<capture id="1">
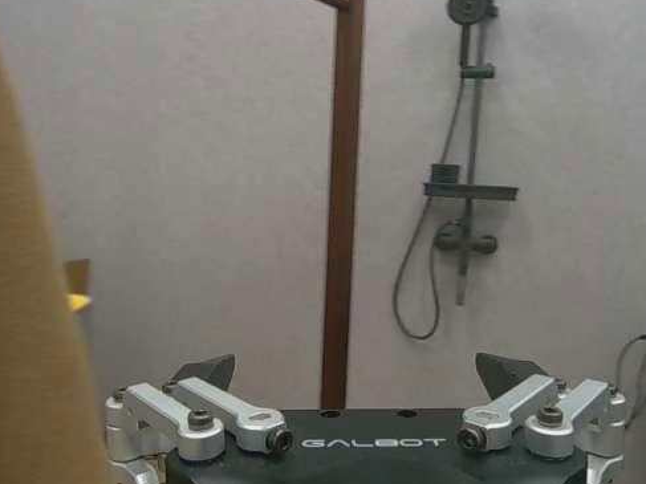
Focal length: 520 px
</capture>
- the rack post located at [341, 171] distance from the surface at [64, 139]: 1.65 metres
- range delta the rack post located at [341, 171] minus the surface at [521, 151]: -0.73 metres
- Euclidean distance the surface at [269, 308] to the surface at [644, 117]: 1.35 metres
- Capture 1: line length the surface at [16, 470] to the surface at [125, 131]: 1.89 metres
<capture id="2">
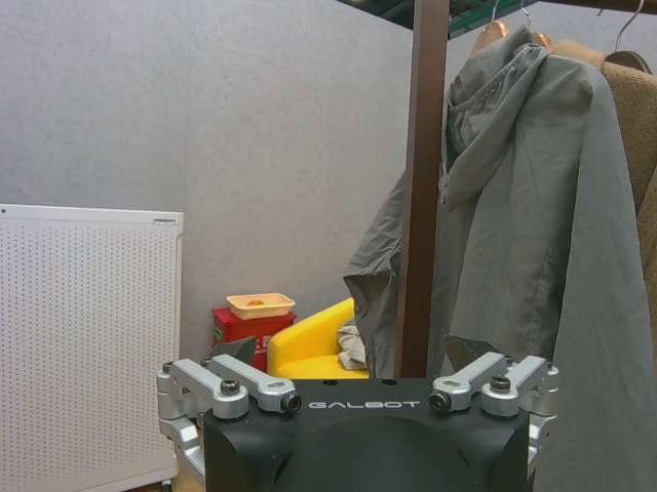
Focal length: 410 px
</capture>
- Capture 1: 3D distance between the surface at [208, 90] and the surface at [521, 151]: 1.11 metres
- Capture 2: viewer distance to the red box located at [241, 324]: 1.78 metres
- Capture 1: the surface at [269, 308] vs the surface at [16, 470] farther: the surface at [269, 308]
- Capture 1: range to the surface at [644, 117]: 1.53 metres
